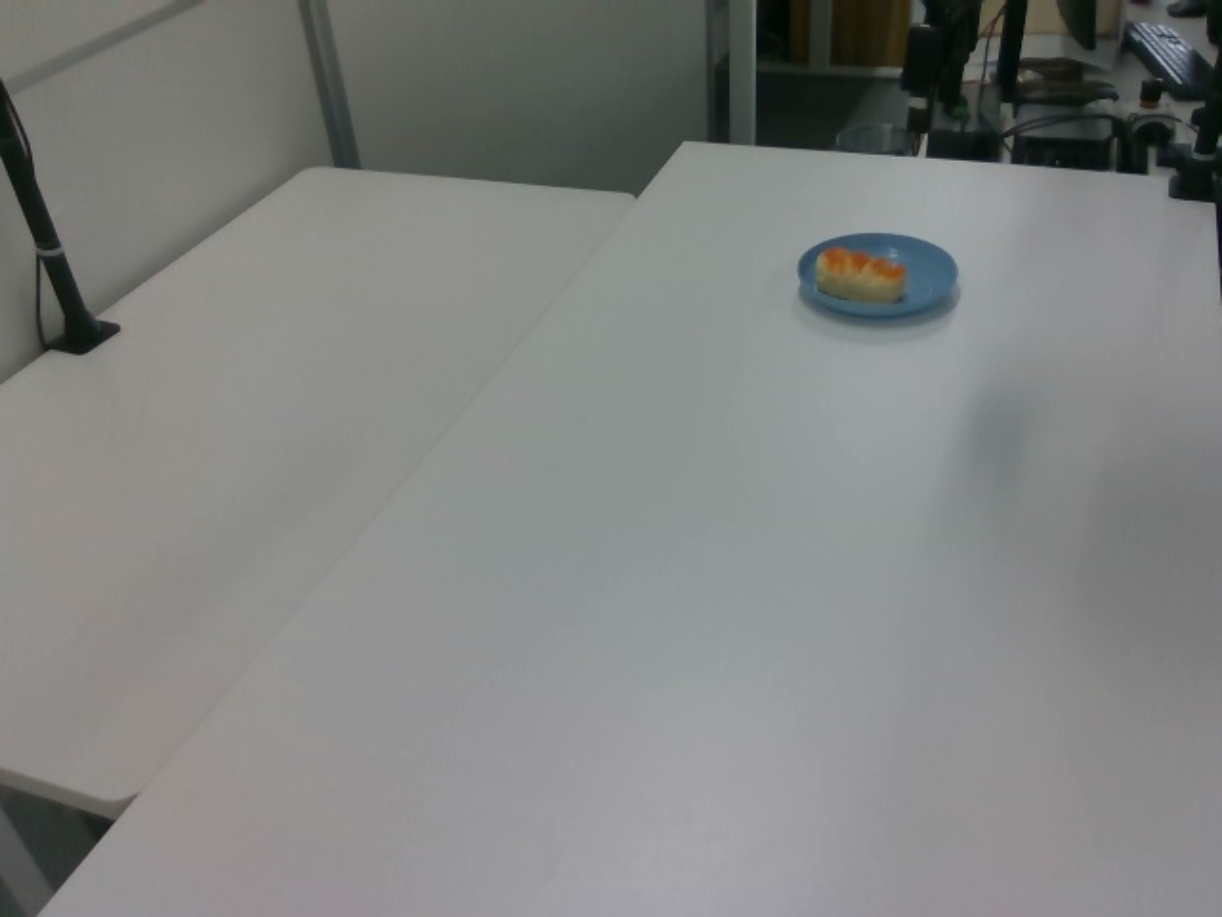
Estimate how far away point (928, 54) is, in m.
1.055
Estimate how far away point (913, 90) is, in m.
1.077
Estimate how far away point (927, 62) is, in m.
1.059
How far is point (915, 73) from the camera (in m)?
1.092
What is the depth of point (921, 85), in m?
1.072
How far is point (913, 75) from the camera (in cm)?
109.3
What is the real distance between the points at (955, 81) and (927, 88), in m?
0.122
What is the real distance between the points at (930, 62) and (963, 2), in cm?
6.0
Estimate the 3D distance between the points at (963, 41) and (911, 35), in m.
0.097
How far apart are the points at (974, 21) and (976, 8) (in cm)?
1.3
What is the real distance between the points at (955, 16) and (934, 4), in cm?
3.6
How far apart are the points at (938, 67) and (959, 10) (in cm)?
6.1
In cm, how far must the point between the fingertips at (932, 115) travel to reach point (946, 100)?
4.4
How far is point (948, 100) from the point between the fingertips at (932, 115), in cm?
4.4
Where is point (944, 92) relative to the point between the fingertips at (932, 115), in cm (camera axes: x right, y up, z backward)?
1.9, 3.1, -2.7
